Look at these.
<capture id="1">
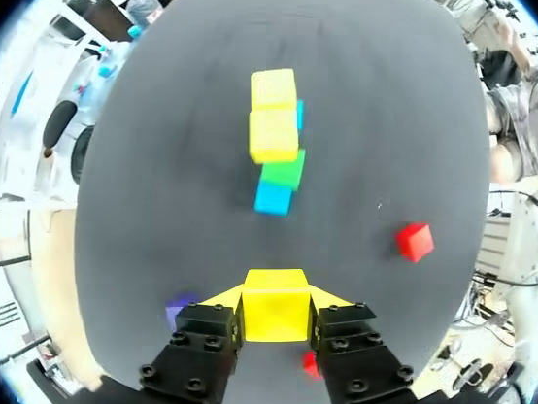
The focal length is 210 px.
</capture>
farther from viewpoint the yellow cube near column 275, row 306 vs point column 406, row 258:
point column 406, row 258
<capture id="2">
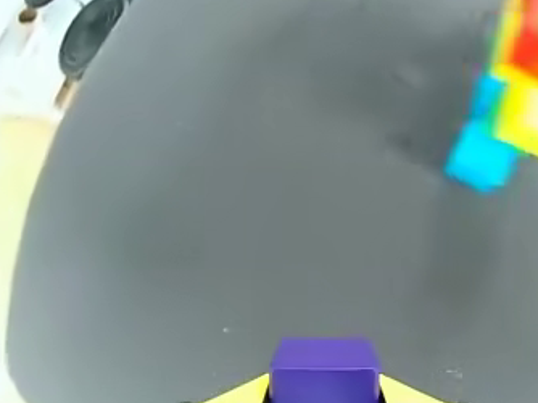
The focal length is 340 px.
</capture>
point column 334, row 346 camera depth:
10.5 cm
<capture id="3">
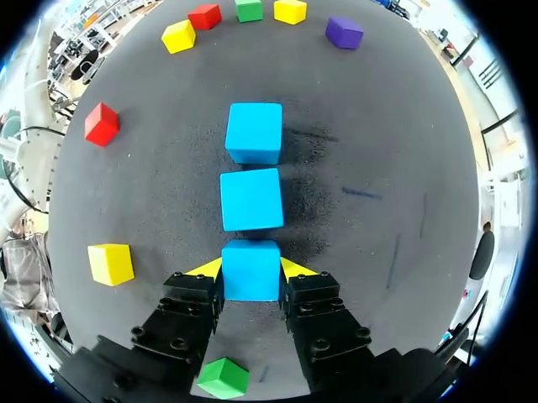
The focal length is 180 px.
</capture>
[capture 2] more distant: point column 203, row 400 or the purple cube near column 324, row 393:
point column 203, row 400
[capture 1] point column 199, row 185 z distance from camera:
22.5 cm
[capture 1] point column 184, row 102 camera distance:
23.1 cm
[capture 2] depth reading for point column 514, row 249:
17.4 cm
